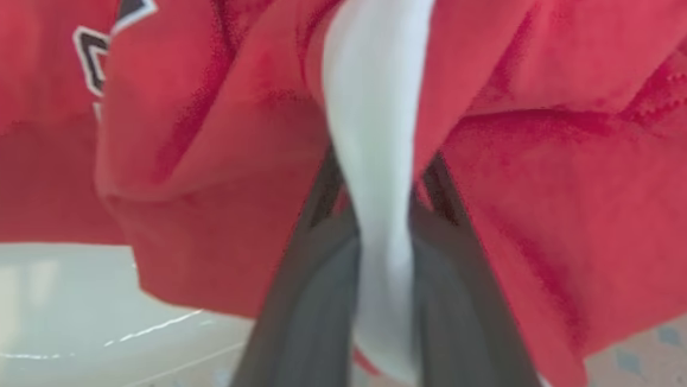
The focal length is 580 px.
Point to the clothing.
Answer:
[567, 43]

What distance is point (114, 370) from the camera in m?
0.181

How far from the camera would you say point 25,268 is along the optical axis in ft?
0.559

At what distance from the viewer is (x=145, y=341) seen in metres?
0.182

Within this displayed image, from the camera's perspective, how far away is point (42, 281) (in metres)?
0.172

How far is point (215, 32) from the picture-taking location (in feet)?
0.359

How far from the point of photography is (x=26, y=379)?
17.7 cm
